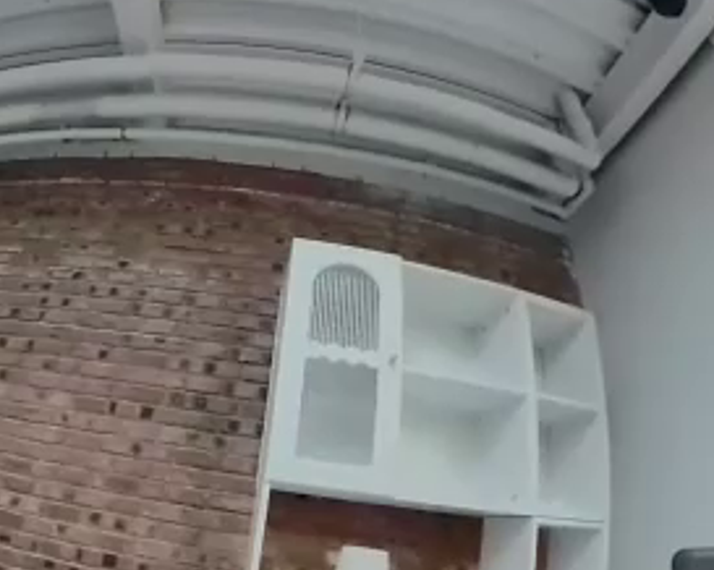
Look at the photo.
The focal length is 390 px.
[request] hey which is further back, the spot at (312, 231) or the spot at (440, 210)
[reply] Probably the spot at (440, 210).
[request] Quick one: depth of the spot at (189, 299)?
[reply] Depth: 1.29 metres.
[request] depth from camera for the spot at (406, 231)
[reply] It's 1.72 metres away.
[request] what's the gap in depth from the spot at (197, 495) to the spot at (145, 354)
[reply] By about 0.18 metres.
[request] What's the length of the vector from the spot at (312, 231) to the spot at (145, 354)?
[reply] My estimate is 0.79 metres.
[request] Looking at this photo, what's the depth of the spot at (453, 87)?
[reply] I'd estimate 1.84 metres.
